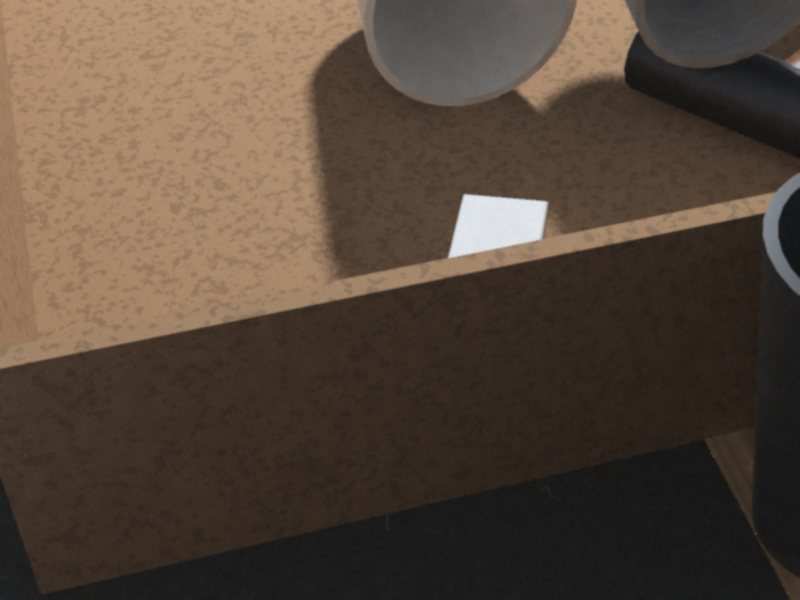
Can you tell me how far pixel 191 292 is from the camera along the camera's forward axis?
1.341ft

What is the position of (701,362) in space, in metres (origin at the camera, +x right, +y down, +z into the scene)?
(0.075, 0.016, 0.342)

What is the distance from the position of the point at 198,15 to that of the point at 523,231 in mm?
210

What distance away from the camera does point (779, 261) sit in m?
0.279

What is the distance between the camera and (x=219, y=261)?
0.419 metres

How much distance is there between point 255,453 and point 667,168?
193mm

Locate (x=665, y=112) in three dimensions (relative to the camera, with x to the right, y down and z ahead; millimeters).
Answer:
(91, -65, 471)

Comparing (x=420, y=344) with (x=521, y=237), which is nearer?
(x=420, y=344)

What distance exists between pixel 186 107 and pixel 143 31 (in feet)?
0.188

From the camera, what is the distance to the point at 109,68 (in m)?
0.504

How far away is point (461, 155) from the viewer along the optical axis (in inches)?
17.96

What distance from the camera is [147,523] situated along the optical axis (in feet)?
1.068

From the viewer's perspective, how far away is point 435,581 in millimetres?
331

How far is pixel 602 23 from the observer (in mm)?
517

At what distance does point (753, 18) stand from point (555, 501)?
0.628ft

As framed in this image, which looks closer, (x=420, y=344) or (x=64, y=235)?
(x=420, y=344)

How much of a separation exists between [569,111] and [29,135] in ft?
0.613

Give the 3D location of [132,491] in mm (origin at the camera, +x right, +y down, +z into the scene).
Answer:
(-62, 44, 317)

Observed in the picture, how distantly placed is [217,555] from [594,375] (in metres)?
0.103

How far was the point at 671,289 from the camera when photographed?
12.67 inches

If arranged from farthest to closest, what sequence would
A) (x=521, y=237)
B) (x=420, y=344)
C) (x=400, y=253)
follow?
1. (x=400, y=253)
2. (x=521, y=237)
3. (x=420, y=344)

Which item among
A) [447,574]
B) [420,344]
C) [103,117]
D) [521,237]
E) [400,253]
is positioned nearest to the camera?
[420,344]
